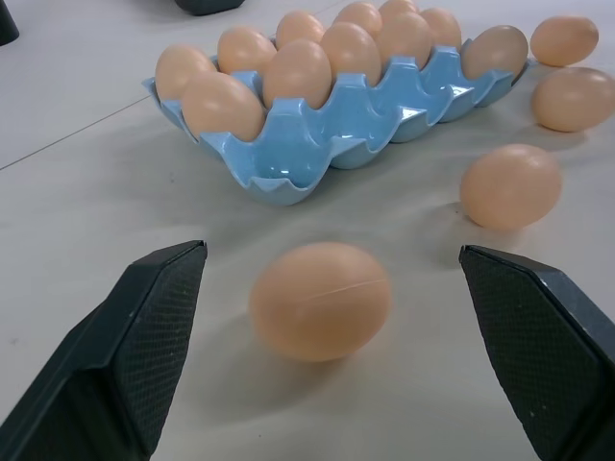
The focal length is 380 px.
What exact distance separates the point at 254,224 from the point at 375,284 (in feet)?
0.283

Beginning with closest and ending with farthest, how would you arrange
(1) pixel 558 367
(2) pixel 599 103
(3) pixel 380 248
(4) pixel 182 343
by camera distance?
(1) pixel 558 367
(4) pixel 182 343
(3) pixel 380 248
(2) pixel 599 103

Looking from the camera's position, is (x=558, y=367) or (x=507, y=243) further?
(x=507, y=243)

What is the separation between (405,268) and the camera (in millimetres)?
169

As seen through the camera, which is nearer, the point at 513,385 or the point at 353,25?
the point at 513,385

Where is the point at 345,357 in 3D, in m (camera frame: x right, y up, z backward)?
(0.015, -0.046, -0.138)

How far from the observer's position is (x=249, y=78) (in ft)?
0.755

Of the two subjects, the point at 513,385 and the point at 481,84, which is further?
the point at 481,84

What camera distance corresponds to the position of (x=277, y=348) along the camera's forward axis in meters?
0.124

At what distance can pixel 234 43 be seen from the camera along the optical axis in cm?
24.5

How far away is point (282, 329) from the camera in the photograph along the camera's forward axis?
0.120 m

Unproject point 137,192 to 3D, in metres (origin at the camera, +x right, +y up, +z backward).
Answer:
(-0.095, 0.023, -0.215)

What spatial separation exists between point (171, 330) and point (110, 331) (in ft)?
0.060

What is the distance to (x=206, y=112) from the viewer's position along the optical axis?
201 millimetres

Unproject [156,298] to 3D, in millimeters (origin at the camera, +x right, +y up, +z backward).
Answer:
(-28, -12, -70)

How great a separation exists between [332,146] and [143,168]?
0.394ft

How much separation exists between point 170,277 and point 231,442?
0.228 ft

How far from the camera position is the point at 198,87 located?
20.5 centimetres

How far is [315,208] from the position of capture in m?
0.200

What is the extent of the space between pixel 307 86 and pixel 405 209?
0.091m

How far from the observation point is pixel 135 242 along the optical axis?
18.6 centimetres

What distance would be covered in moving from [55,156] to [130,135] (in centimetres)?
4.8

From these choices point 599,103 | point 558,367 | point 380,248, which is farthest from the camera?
point 599,103
